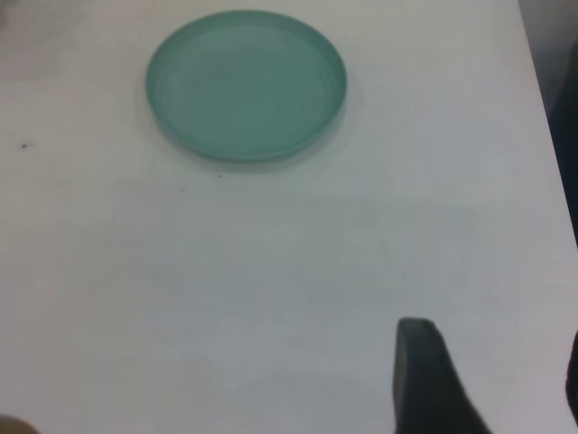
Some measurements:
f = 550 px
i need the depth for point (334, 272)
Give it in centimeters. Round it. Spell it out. forty-eight centimetres
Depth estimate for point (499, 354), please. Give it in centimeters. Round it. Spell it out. forty-four centimetres
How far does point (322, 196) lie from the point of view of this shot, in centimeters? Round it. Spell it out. fifty-two centimetres
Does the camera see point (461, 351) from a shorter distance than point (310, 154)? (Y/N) Y
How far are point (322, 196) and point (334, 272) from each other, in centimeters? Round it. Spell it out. eight centimetres
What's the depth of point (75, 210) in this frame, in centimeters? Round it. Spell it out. fifty centimetres
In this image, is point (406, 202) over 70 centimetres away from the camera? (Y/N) N
